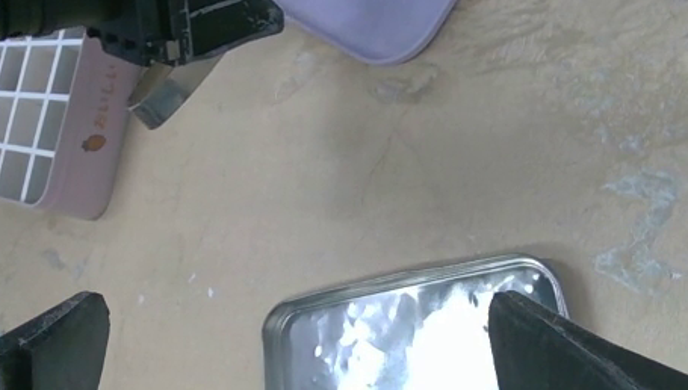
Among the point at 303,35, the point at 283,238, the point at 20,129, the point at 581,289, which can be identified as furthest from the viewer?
the point at 20,129

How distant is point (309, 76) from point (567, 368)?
0.36 m

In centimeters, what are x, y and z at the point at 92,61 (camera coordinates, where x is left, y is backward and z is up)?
(19.7, -50.9, 10.4)

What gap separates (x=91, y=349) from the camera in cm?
13.3

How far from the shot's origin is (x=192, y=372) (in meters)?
0.45

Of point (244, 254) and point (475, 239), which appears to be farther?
point (244, 254)

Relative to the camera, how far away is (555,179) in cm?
34.3

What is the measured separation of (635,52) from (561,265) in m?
0.11

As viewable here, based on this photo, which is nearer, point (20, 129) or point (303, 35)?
point (303, 35)

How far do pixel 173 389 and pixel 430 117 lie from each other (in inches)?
10.21

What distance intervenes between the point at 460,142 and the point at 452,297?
0.286ft

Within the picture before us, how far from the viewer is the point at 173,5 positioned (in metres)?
0.31

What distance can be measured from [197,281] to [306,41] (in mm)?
184

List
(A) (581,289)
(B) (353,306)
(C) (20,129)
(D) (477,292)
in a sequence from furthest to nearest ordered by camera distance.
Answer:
(C) (20,129), (B) (353,306), (D) (477,292), (A) (581,289)

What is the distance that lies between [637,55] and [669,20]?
2.1 centimetres

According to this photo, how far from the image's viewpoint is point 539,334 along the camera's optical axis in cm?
12.0

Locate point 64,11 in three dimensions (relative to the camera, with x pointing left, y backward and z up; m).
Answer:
(0.125, -0.290, 0.082)

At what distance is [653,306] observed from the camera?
306 mm

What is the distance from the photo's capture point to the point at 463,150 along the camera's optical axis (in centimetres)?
37.4

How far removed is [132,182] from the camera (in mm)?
523

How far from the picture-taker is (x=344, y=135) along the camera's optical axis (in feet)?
1.38

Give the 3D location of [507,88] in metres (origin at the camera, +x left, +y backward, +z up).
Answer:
(-0.088, -0.368, 0.057)

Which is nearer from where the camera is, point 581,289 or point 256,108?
point 581,289
